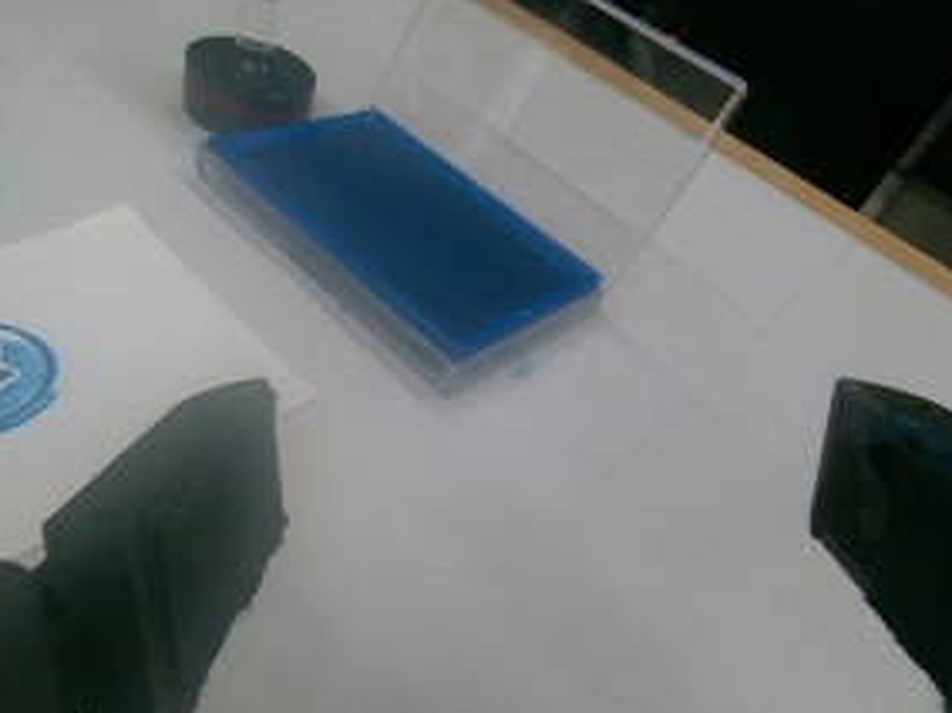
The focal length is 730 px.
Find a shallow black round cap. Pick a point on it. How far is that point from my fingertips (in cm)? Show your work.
Where the fingertips would meet: at (547, 456), depth ≈ 11.2 cm
Shallow black round cap: at (247, 85), depth ≈ 28.9 cm
Ahead = object depth − fingertip depth = 28.9 − 11.2 = 17.7 cm
Right of the fingertips ≈ -10.5 cm
Down from the fingertips ≈ -13.4 cm
Straight-line distance = √(ahead² + right² + down²) = √(17.7² + (-10.5)² + (-13.4)²) = 24.6 cm
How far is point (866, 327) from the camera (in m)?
0.344
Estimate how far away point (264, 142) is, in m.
0.275
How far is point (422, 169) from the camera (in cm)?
29.5
